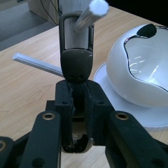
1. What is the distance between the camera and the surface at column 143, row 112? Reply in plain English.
About 26.6 centimeters from the camera.
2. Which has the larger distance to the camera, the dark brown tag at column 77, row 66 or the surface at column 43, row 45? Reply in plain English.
The more distant is the surface at column 43, row 45.
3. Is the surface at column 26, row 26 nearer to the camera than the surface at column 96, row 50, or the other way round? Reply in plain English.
Pretty sure it's the surface at column 96, row 50.
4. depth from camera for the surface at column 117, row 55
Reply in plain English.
It's about 23.0 centimeters away.
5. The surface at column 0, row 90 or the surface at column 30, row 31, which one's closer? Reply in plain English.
The surface at column 0, row 90 is nearer the lens.
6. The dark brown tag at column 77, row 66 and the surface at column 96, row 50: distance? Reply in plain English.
The distance is about 30.5 centimeters.
